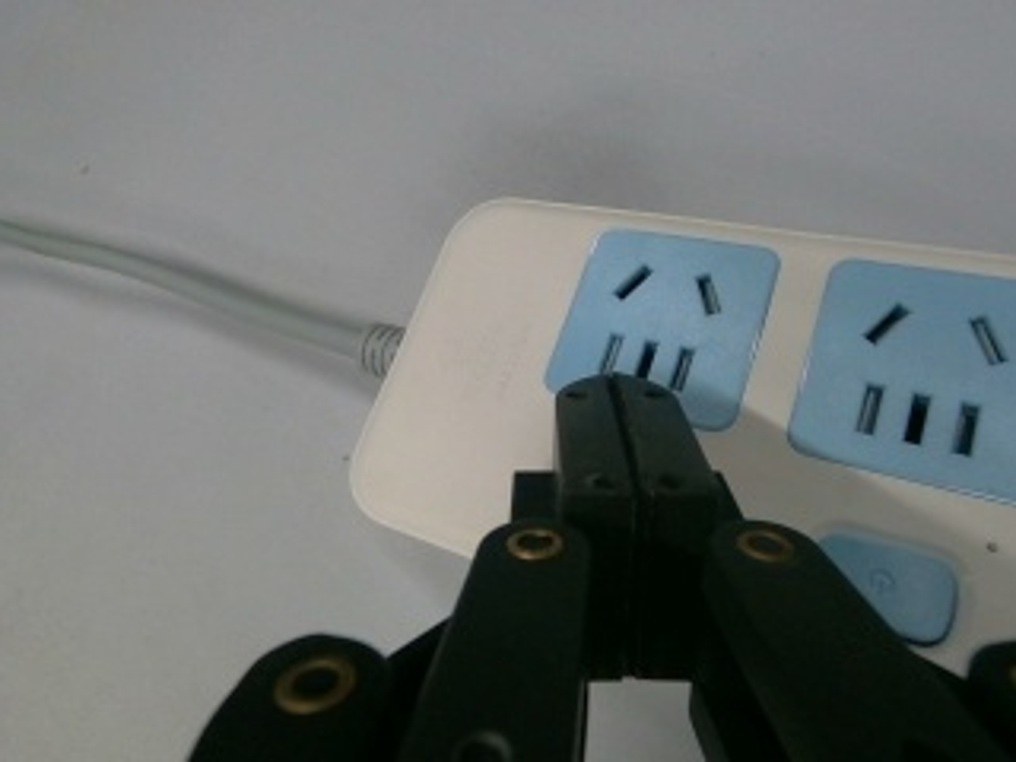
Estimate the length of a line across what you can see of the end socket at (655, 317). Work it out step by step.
True size ≈ 3.3 cm
Opposite edges: (576, 297), (757, 344)
Size in the image = √((757 − 576)² + (344 − 297)²) = 187 px
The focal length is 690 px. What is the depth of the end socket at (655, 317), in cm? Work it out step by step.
Distance = focal length × true size ÷ size in the image = 690 × 3.3 ÷ 187 = 12.2 cm
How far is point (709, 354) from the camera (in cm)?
11.3
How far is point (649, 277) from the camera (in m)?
0.12
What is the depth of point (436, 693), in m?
0.05
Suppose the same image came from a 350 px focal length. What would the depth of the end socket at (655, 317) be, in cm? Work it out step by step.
Distance = focal length × true size ÷ size in the image = 350 × 3.3 ÷ 187 = 6.2 cm
